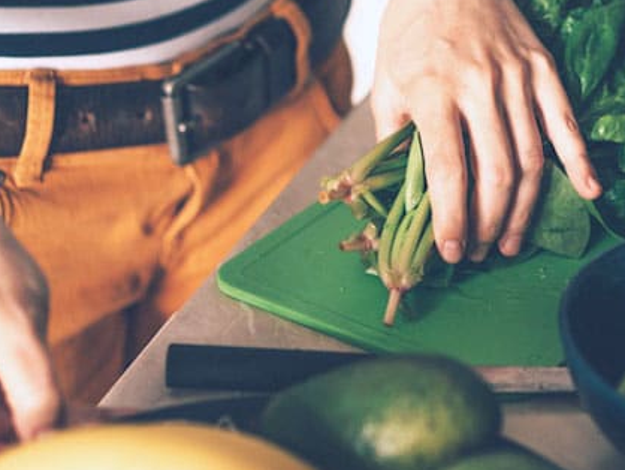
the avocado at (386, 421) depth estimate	29 in.
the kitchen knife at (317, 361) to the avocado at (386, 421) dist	7 in.
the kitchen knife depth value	36 in.
